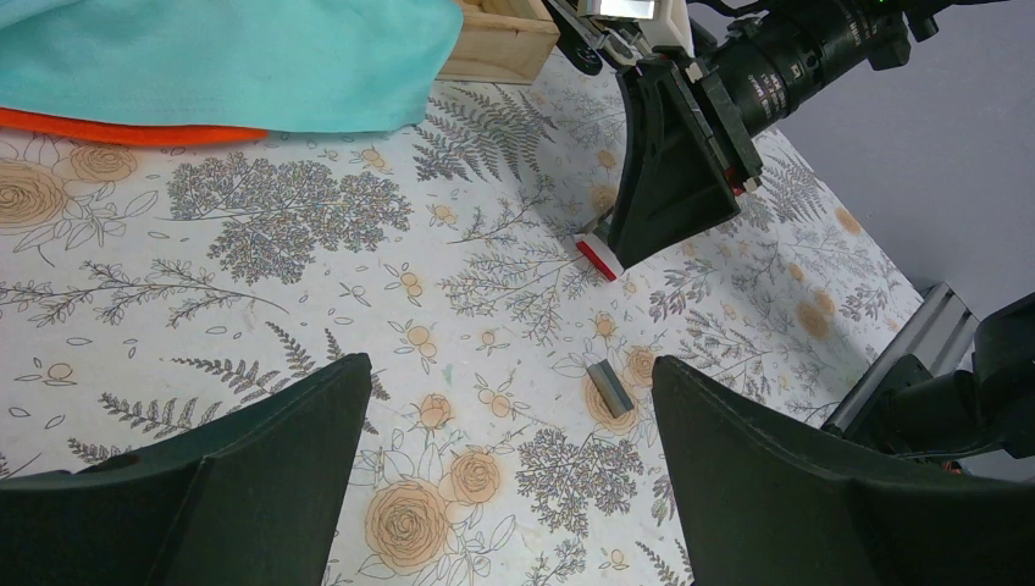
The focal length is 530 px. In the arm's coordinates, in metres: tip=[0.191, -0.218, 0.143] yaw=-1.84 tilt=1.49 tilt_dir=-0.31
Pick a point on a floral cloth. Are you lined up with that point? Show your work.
Floral cloth: pixel (210, 267)
Where the gripper would land, going straight down: (396, 483)
Offset right in the image ≈ -0.108 m
Offset up in the image ≈ 0.092 m
Image right, in the arm's axes = (cos(yaw), sin(yaw)) = (cos(-1.84), sin(-1.84)) = (-0.266, -0.964)
Image up, in the arm's axes = (-sin(yaw), cos(yaw)) = (0.964, -0.266)
Move = offset right × image right + offset up × image up = -0.108 × (-0.266, -0.964) + 0.092 × (0.964, -0.266) = (0.117, 0.080) m
Target = tip + move = (0.191, -0.218) + (0.117, 0.080) = (0.308, -0.138) m
Distance to move = √(0.117² + 0.080²) = 0.142 m
Lined up (within 0.02 m)? 0.142 ≥ 0.02, so no
